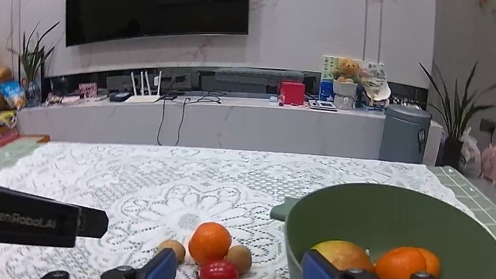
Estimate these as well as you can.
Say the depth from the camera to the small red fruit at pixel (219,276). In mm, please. 262 millimeters
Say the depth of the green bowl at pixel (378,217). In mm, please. 301 millimeters
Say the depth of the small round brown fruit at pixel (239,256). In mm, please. 286 millimeters
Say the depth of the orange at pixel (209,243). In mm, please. 287 millimeters
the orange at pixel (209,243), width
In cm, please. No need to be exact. 4 centimeters
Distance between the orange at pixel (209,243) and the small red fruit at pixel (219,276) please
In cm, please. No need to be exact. 4 centimeters
